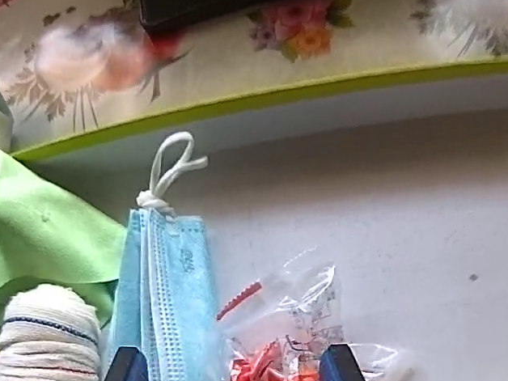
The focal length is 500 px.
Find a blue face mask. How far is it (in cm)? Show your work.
Location: (165, 303)
Edge pixels: (117, 284), (211, 274)
Apparent size = √((211 - 117)² + (284 - 274)²) = 95 px
Actual size ≈ 3.8 cm
Depth = focal length × actual size / apparent size = 500 × 3.8 / 95 = 20.0 cm
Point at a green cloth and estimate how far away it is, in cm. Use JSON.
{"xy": [26, 234], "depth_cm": 20.4}
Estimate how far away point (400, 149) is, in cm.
21.0
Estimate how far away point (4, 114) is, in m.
0.265
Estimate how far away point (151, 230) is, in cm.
19.4
